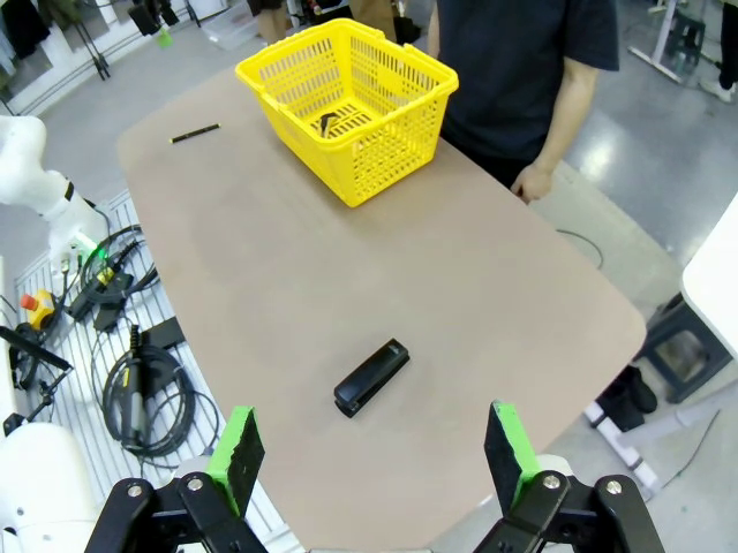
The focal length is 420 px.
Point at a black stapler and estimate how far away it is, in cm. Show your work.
Pixel: (369, 376)
Opposite edges: (338, 408), (401, 344)
Apparent size = √((401 - 338)² + (408 - 344)²) = 90 px
Actual size ≈ 11.8 cm
Distance from the camera = focal length × actual size / apparent size = 420 × 11.8 / 90 = 55.1 cm
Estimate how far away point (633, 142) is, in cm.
193.4
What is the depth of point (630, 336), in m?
0.550
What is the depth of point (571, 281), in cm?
60.6
